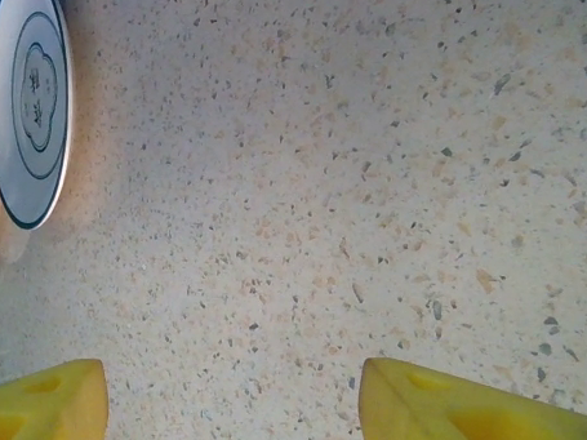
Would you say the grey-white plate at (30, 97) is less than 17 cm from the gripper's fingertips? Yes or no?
No
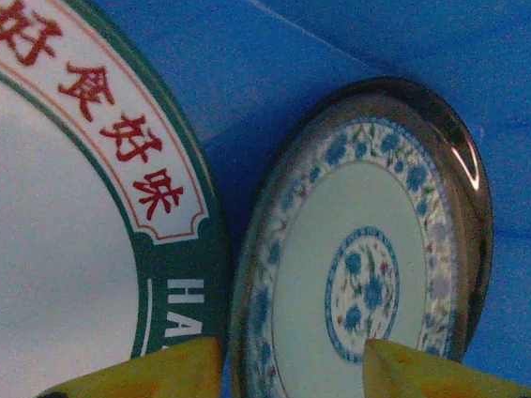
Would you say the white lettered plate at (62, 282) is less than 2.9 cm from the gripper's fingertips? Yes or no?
No
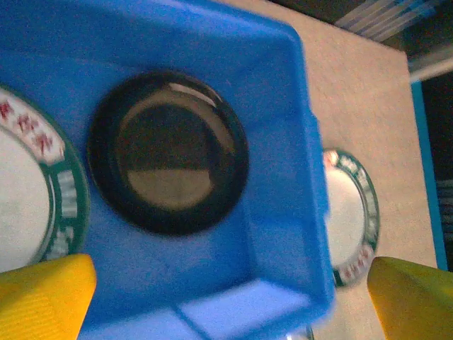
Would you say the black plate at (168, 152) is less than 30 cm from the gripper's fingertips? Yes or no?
Yes
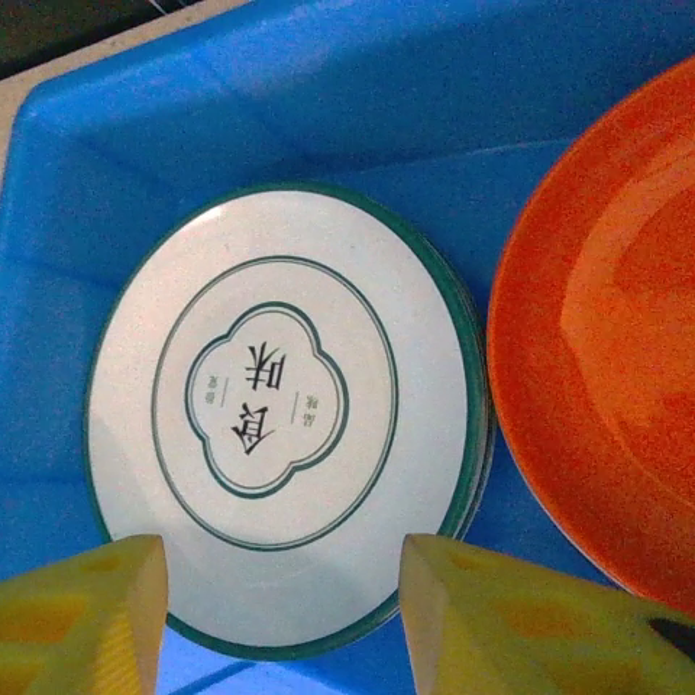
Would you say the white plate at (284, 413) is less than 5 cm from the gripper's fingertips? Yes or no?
No
